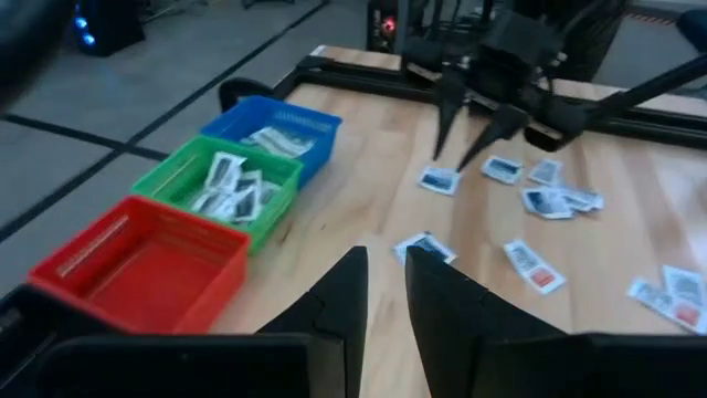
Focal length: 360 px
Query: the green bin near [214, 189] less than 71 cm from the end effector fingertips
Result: Yes.
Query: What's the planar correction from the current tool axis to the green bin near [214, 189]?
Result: 17.6 cm left and 7.3 cm down.
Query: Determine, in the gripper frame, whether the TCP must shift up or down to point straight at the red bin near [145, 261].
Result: Down.
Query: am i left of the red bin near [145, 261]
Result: No.
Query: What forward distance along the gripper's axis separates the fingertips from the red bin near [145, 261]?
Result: 23.0 cm.
